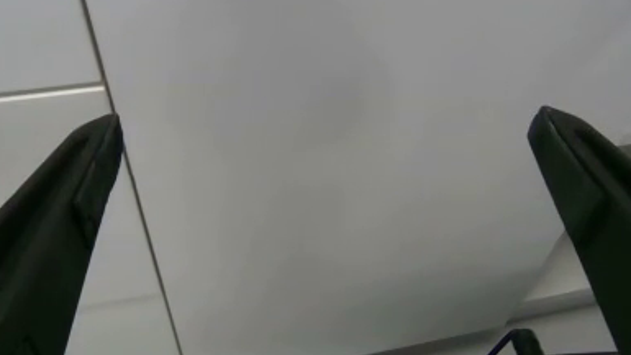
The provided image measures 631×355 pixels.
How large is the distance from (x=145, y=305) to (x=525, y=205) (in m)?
0.327

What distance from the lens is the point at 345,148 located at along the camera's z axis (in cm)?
34.7

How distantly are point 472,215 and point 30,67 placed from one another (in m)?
0.347

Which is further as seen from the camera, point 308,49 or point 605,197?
point 308,49

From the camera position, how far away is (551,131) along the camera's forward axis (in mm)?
121

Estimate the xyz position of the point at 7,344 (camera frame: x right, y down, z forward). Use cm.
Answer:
(-4.4, 2.4, 7.5)

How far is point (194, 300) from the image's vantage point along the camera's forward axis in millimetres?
434

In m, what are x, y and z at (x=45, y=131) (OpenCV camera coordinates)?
(-0.144, -0.024, 0.279)

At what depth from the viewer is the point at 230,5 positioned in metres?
0.253

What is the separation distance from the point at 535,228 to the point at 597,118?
134 millimetres

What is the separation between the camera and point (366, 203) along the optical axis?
399 millimetres

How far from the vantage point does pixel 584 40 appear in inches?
13.28

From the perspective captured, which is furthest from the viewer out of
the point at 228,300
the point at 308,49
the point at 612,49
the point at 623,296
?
the point at 228,300

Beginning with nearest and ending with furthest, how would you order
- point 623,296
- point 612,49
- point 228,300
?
point 623,296 < point 612,49 < point 228,300

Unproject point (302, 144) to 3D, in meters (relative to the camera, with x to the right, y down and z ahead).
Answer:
(-0.008, -0.020, 0.335)

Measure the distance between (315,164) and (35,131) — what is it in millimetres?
167

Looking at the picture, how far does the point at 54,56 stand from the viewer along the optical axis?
0.819ft

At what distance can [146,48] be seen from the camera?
25.8 cm

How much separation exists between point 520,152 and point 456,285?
0.186m

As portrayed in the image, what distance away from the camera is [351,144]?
34.8 cm

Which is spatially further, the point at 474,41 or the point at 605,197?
the point at 474,41

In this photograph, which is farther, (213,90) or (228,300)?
(228,300)

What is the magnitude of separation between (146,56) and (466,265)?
374mm
